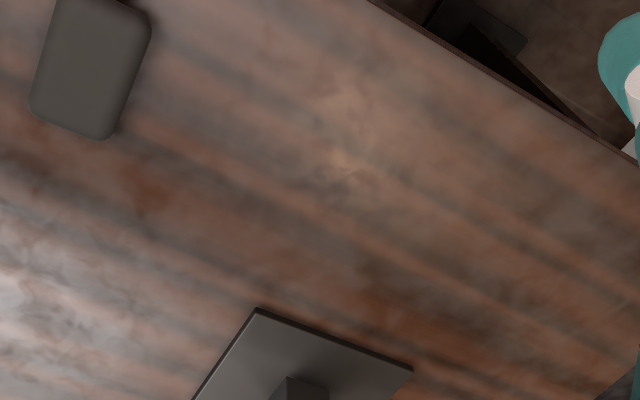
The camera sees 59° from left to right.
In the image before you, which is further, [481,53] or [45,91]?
[481,53]

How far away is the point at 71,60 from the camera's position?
36.6 cm

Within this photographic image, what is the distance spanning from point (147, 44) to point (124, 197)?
13.4 centimetres

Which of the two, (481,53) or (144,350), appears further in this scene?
(481,53)

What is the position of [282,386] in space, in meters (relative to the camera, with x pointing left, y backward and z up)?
(0.037, -0.559, -0.183)

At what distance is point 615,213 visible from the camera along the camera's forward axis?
0.49 meters

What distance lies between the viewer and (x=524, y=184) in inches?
18.48

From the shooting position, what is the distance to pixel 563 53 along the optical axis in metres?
1.20

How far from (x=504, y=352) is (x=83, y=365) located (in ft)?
1.37

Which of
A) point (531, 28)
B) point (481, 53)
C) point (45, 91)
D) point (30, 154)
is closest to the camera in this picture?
point (45, 91)

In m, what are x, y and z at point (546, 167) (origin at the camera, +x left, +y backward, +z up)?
(-0.184, -0.462, 0.026)

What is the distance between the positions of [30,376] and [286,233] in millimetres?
302

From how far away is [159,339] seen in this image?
540mm

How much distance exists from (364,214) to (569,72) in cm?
94.1

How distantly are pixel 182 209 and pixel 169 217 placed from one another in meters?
0.01

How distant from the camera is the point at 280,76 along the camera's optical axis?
0.41 m

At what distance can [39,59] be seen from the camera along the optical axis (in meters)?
0.37

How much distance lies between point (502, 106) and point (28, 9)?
0.34 meters

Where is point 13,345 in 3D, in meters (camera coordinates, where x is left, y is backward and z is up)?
(0.287, -0.533, -0.136)

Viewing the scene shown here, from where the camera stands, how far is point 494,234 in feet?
1.63

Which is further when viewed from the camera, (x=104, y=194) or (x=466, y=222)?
(x=466, y=222)

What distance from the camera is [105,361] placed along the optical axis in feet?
1.81

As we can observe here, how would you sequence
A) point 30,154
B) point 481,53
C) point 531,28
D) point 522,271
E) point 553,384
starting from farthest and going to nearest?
point 531,28 > point 481,53 > point 553,384 > point 522,271 > point 30,154
